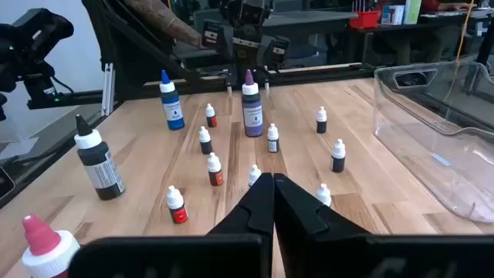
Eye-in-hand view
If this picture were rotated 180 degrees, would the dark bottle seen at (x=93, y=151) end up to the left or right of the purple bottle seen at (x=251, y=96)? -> Right.
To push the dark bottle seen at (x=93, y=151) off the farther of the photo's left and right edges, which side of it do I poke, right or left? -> Left.
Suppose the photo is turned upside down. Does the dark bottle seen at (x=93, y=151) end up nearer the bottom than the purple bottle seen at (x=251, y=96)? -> No.
